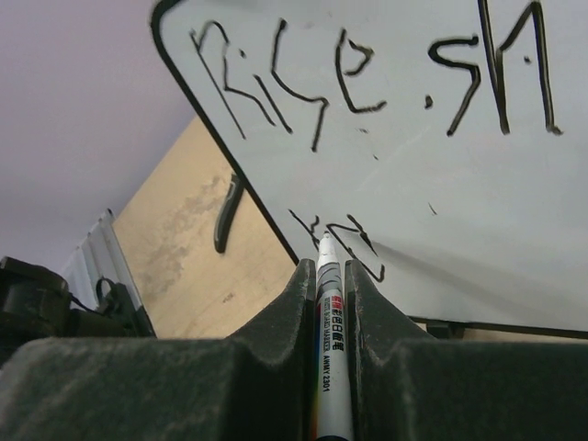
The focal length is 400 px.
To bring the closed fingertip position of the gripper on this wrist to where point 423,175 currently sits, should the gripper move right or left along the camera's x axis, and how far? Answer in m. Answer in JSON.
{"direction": "right", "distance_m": 0.041}

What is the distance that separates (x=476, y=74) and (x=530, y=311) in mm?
120

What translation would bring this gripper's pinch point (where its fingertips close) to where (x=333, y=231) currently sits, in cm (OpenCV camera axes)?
(0.8, -2.2, 7.3)

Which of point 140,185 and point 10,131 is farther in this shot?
point 140,185

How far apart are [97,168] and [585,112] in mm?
664

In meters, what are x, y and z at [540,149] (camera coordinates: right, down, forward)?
(0.088, -0.025, 0.133)

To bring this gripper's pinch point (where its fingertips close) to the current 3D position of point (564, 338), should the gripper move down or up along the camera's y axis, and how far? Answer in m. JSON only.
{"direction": "down", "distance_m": 0.034}

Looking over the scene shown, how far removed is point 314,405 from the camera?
8.6cm

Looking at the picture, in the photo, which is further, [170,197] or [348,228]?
[170,197]

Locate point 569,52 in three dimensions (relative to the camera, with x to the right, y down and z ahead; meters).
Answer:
(0.083, -0.051, 0.111)

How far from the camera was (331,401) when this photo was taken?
0.085 metres

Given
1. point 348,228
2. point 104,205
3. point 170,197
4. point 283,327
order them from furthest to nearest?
point 104,205 → point 170,197 → point 348,228 → point 283,327

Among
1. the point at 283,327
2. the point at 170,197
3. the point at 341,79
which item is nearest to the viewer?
the point at 283,327

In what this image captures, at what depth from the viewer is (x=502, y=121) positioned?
0.135m

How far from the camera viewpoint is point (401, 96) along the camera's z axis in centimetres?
15.0

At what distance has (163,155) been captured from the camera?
68.7 cm

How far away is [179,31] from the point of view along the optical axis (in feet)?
0.615

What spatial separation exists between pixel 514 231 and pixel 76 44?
24.18 inches

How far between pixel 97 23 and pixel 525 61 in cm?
60.5

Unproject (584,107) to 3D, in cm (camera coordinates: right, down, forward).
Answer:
(9.3, -3.6, 11.8)

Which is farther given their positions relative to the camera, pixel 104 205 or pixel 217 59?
pixel 104 205

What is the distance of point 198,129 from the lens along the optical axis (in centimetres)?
61.3

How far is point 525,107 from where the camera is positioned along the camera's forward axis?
127 mm

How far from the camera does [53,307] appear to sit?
0.384 m

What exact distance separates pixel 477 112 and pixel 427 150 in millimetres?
26

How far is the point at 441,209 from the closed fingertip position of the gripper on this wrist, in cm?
6.6

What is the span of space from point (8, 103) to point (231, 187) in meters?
0.344
